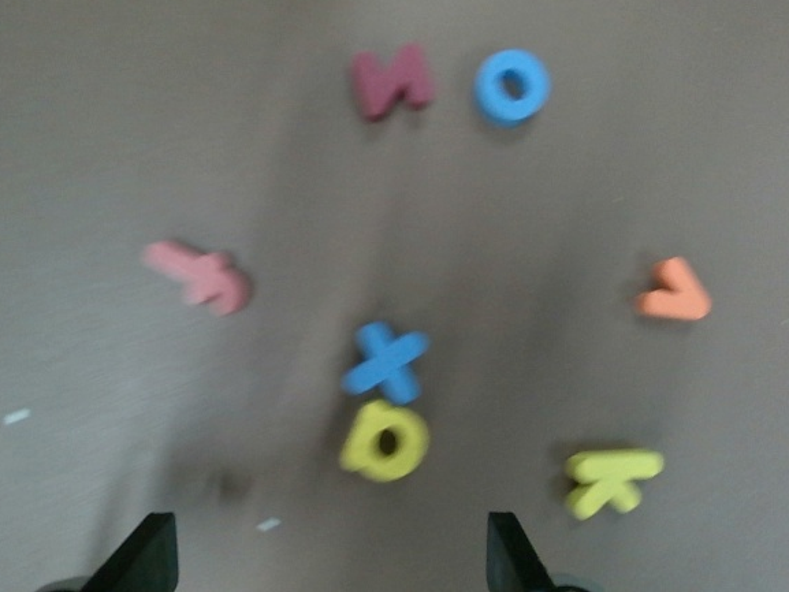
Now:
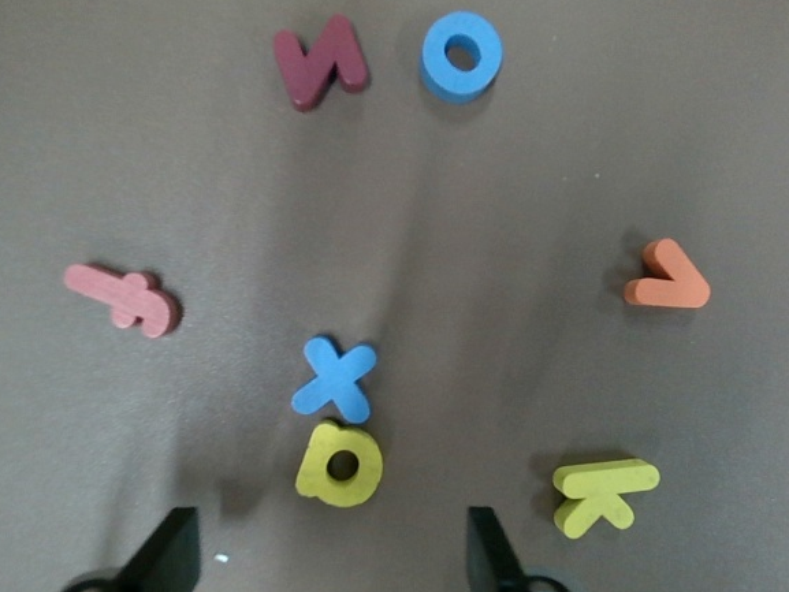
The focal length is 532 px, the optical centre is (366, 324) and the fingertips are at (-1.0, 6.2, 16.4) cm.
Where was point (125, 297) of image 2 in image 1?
[197, 277]
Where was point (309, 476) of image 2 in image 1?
[355, 451]
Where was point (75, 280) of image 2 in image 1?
[152, 259]
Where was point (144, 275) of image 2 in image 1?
[219, 257]
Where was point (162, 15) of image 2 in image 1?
[252, 28]
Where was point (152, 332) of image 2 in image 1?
[220, 311]
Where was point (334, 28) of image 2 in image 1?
[407, 53]
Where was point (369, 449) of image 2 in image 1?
[412, 428]
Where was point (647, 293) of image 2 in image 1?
[656, 304]
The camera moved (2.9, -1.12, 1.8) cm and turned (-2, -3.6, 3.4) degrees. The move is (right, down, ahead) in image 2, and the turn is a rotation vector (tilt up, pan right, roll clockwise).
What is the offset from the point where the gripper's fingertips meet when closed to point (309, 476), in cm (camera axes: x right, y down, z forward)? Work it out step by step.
Match in image 1: (355, 451)
Lens distortion: small
Corrected for the turn = (355, 451) rotated by (2, 3.6, -3.4) degrees = (395, 431)
Parallax in x = 395 - 309 = 86 px
Pixels from centre = 395 - 366 = 29 px
Depth = (focal length * move right - pixels from centre * move ahead) / parallax = (532 * 2.9 - 29 * 1.8) / 86 = (1542.8 - 52.2) / 86 = 1490.6 / 86 = 17.3 cm
Right of the camera = (x - centre x) * depth / focal length = (309 - 366) * 17.3 / 532 = -1.9 cm
Down from the camera = (y - centre y) * depth / focal length = (476 - 324) * 17.3 / 532 = 4.9 cm
Offset = (right, down, depth) - fingertips = (-1.9, 4.9, 17.3) - (-1.0, 6.2, 16.4) = (-0.9, -1.3, 0.9) cm
Would closing now pinch that exact spot? maybe
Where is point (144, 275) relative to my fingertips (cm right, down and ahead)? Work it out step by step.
Match in image 1: (219, 257)
Lens distortion: small
Corrected for the turn = (219, 257) rotated by (2, 3.6, -3.4) degrees = (250, 247)
Parallax in x = 250 - 144 = 106 px
Pixels from centre = 250 - 366 = -116 px
Depth = (focal length * move right - pixels from centre * move ahead) / parallax = (532 * 2.9 - (-116) * 1.8) / 106 = (1542.8 - (-208.8)) / 106 = 1751.6 / 106 = 16.5 cm
Right of the camera = (x - centre x) * depth / focal length = (144 - 366) * 16.5 / 532 = -6.9 cm
Down from the camera = (y - centre y) * depth / focal length = (275 - 324) * 16.5 / 532 = -1.5 cm
Offset = (right, down, depth) - fingertips = (-6.9, -1.5, 16.5) - (-1.0, 6.2, 16.4) = (-5.9, -7.7, 0.1) cm
Would closing now pinch that exact spot? no
